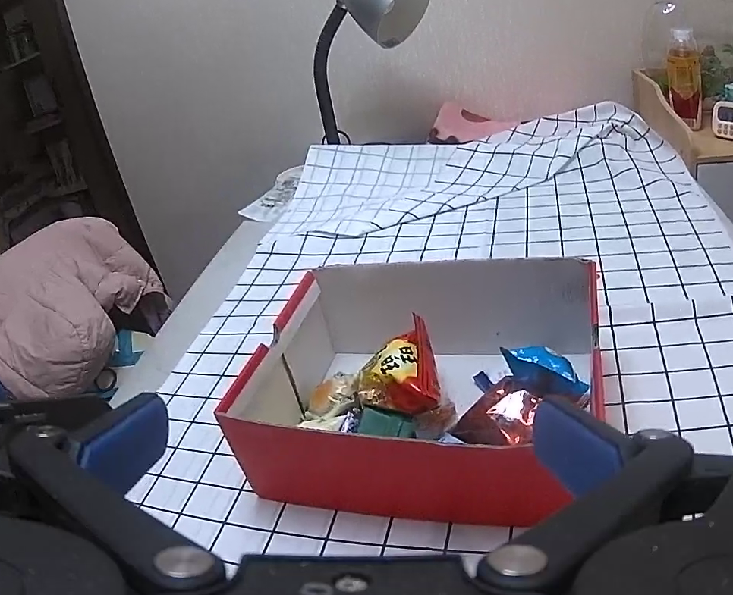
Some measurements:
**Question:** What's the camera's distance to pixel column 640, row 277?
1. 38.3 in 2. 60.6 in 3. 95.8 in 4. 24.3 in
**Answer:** 4

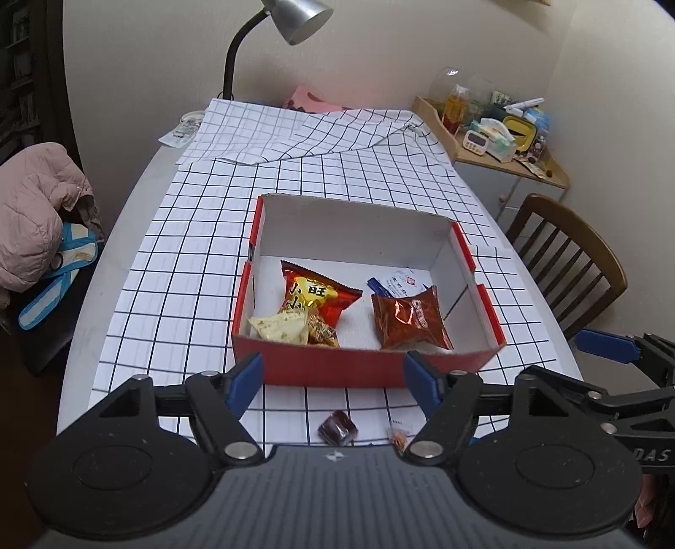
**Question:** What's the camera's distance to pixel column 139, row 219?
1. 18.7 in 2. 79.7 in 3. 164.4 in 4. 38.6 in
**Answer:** 1

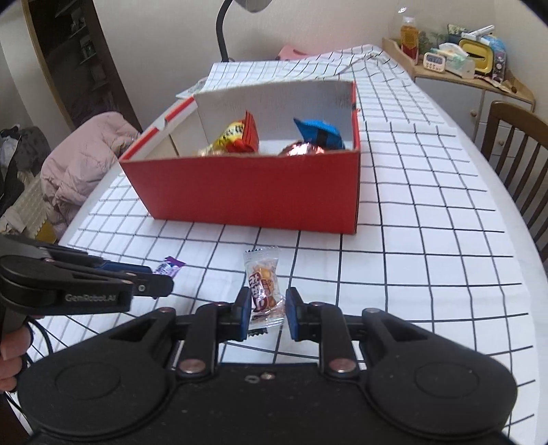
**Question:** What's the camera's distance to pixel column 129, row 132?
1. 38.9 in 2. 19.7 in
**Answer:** 1

